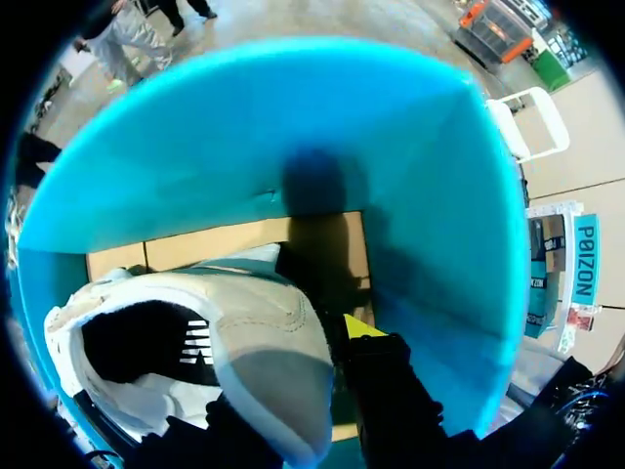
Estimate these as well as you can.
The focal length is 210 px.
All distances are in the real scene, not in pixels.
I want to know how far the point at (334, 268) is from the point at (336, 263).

roughly 0.4 centimetres

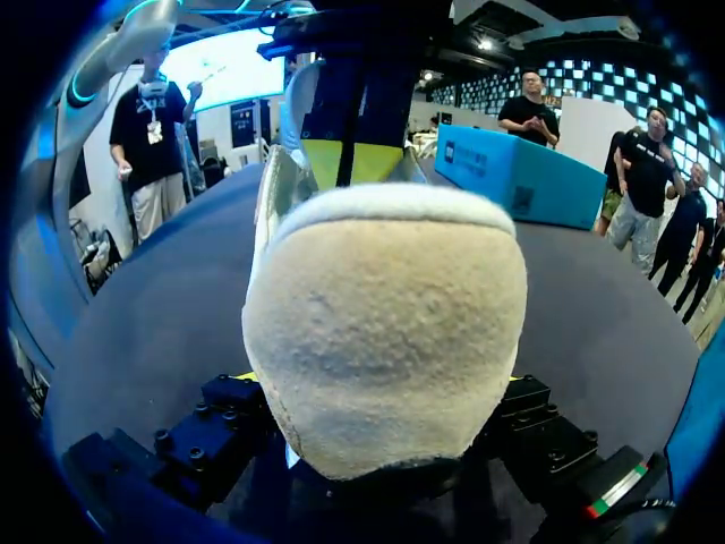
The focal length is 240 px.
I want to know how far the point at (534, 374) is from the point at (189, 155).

roughly 289.6 centimetres

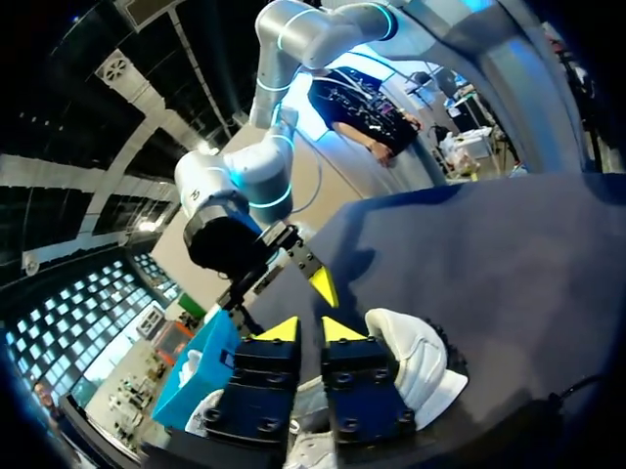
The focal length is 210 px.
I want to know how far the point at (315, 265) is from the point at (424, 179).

roughly 116.3 centimetres

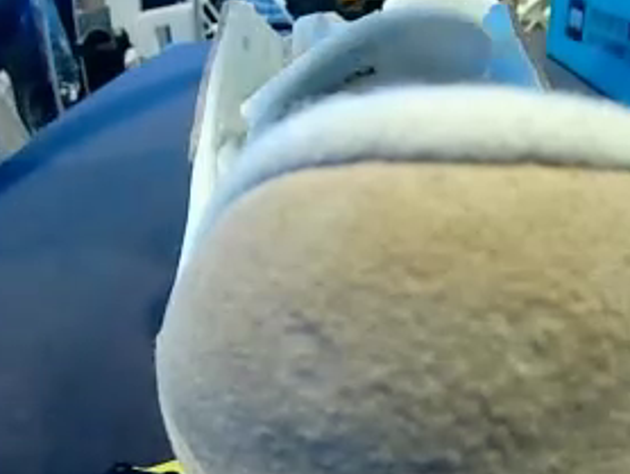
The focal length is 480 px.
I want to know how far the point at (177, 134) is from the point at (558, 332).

roughly 39.5 centimetres

